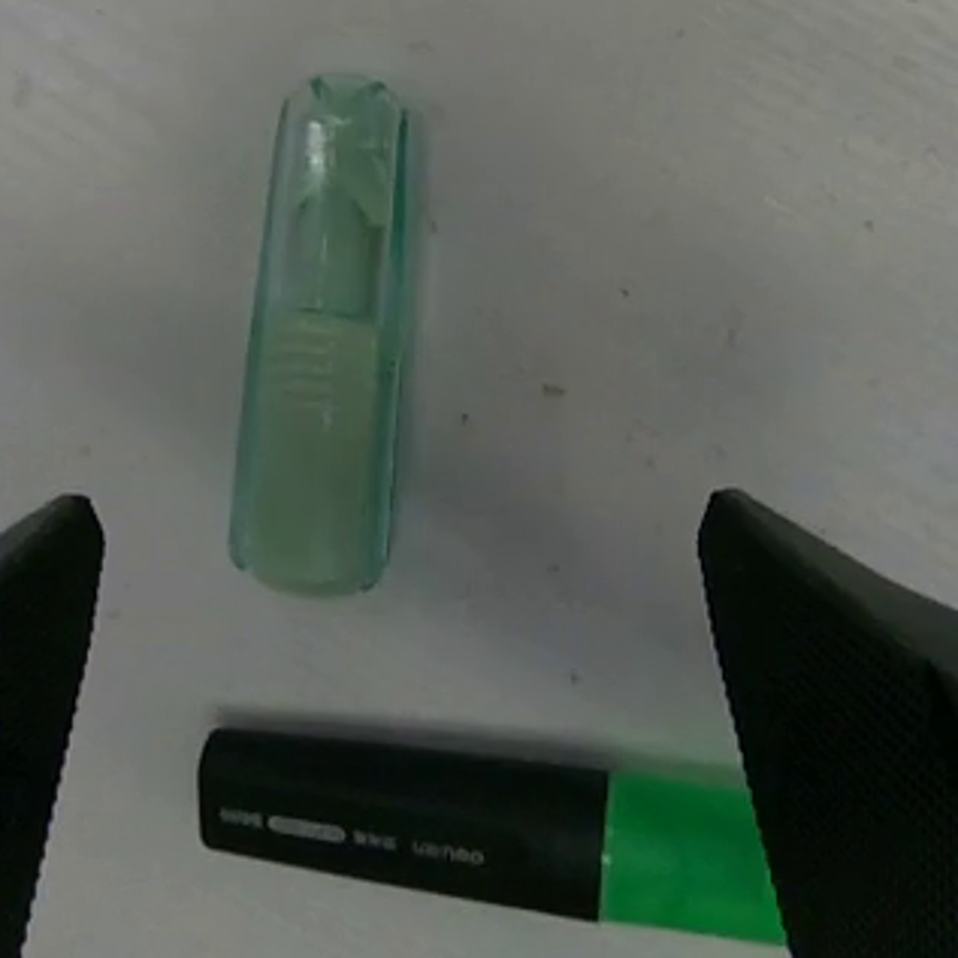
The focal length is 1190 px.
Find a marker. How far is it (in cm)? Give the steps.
Pixel: (627, 844)
Opposite edges: (486, 901), (504, 760)
Span in pixels = √((504 − 486)² + (901 − 760)²) = 142 px
True span ≈ 2.5 cm
Distance = focal length × true span ÷ span in pixels = 1190 × 2.5 ÷ 142 = 21.0 cm
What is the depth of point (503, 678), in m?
0.21
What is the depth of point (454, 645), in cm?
20.8
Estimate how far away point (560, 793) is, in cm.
20.0
